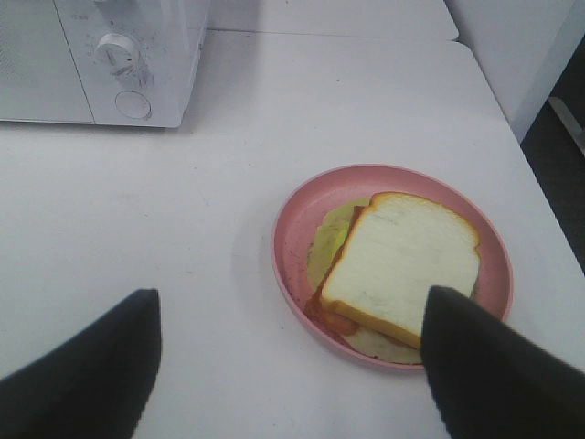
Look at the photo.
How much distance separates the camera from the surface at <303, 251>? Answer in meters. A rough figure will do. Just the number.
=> 0.41
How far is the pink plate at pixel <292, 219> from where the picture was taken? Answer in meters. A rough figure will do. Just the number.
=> 0.43
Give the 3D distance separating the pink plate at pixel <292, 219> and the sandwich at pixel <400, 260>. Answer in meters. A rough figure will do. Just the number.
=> 0.11
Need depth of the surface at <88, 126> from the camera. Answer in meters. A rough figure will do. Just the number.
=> 0.53
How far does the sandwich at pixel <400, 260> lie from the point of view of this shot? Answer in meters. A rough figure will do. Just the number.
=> 0.37
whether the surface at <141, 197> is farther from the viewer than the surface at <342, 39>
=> nope
